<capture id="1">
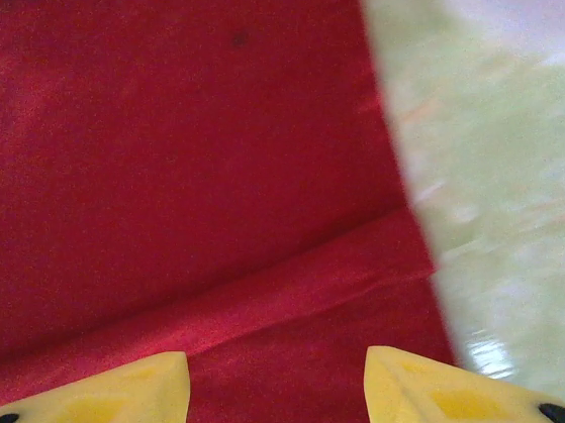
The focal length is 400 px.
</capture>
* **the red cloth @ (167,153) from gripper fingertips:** 13.9 centimeters
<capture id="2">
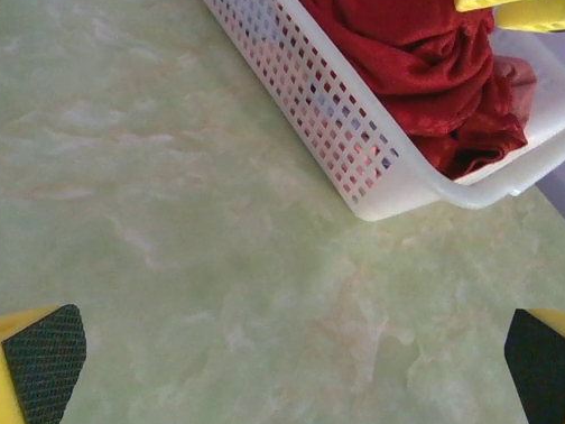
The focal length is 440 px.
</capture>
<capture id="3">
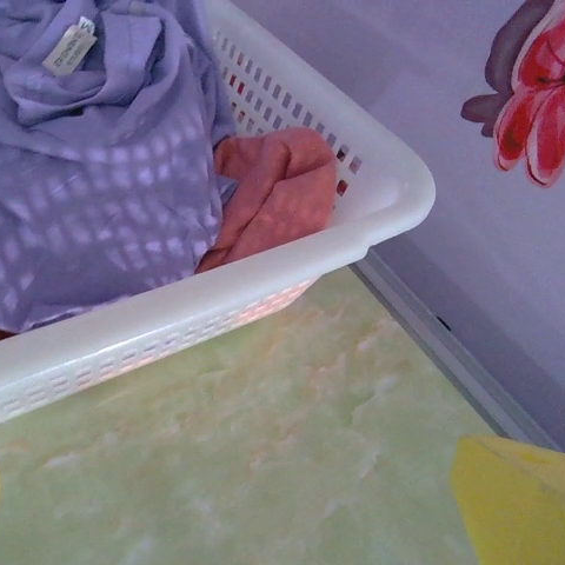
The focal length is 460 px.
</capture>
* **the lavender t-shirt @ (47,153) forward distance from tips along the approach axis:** 16.4 centimeters
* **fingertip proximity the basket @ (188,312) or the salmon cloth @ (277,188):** the basket
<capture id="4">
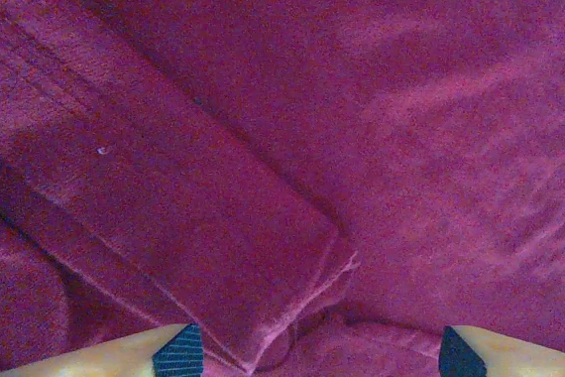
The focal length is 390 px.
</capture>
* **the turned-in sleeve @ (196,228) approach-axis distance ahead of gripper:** 2.2 centimeters
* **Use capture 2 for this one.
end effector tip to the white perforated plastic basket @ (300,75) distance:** 23.1 centimeters
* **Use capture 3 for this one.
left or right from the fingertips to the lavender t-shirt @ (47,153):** left
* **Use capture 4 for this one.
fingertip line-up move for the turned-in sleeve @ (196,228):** left 3.5 centimeters / up 1.1 centimeters
